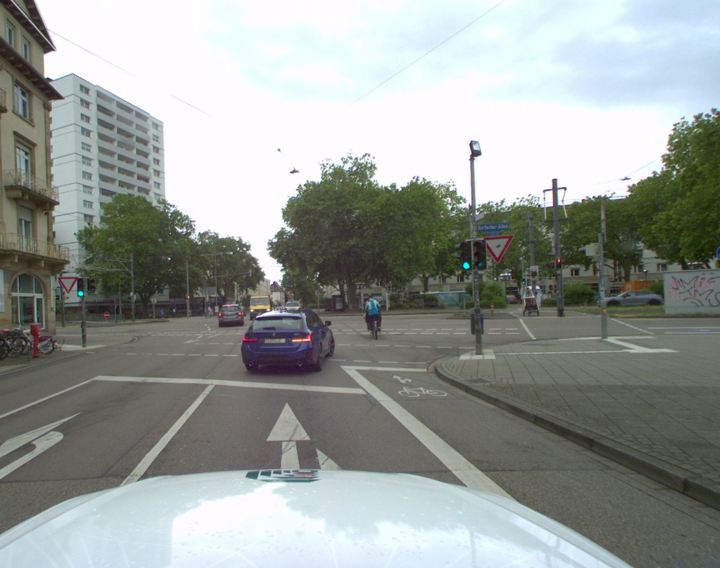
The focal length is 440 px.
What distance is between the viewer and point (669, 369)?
28.6 feet

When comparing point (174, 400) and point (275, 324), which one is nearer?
point (174, 400)

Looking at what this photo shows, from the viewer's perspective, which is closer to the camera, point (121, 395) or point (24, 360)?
point (121, 395)

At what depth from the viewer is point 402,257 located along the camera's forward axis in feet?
190

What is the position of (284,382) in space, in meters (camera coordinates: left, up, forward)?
(1.59, -1.96, 8.74)

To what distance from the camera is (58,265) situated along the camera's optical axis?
974 inches

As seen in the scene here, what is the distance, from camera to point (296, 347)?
9.41m

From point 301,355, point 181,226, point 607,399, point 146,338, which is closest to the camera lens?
point 607,399

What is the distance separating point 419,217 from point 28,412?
175 ft

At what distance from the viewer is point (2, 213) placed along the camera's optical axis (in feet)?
66.2

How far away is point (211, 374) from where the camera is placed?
31.7 feet

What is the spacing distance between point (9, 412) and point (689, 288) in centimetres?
2745

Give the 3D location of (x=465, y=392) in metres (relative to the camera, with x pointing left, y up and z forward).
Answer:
(-1.66, -1.81, 7.85)

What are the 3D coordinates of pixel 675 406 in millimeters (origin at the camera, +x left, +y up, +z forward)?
(-3676, -1479, 6110)

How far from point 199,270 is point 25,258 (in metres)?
50.1

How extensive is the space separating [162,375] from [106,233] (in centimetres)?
7197

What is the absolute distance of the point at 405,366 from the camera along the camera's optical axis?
11.1 meters

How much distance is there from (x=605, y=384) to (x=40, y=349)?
15.8 metres

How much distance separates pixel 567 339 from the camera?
1689 cm

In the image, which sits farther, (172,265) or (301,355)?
(172,265)

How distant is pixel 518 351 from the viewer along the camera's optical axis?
44.1 feet

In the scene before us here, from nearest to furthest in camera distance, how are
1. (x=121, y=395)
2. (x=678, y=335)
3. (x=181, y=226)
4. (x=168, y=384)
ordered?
(x=121, y=395)
(x=168, y=384)
(x=678, y=335)
(x=181, y=226)

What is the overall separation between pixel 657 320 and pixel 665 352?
41.6ft
